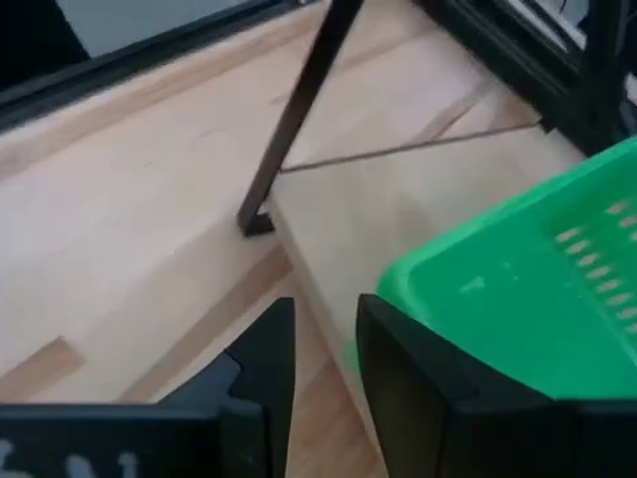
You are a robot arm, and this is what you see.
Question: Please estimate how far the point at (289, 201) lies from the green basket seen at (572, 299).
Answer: distance from the point at (289, 201) to the green basket seen at (572, 299) is roughly 14 cm

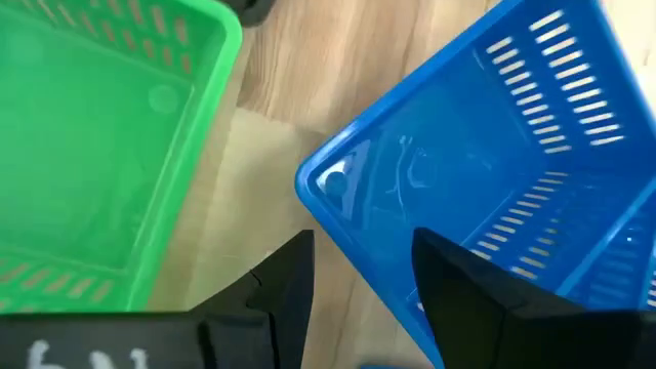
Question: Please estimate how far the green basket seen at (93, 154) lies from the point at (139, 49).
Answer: distance from the green basket seen at (93, 154) to the point at (139, 49) is roughly 5 cm

